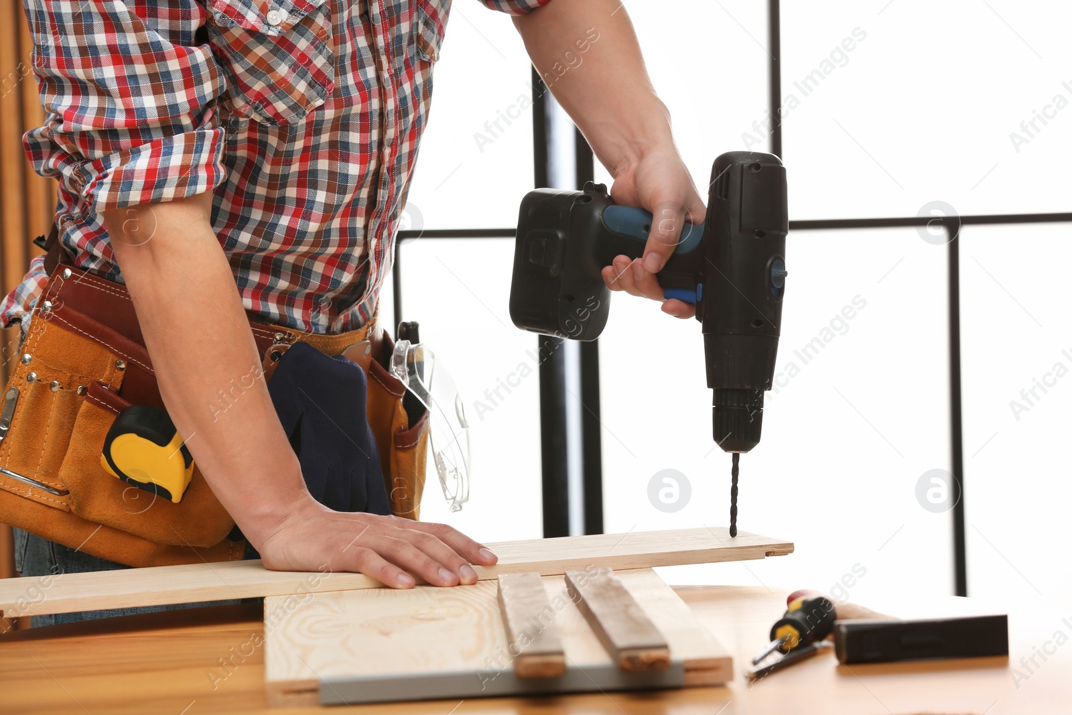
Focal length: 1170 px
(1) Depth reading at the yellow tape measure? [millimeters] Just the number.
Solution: 822
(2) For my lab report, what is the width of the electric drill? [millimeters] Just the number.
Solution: 204
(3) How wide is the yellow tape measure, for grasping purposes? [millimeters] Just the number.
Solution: 72
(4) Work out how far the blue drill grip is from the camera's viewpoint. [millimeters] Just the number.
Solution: 906
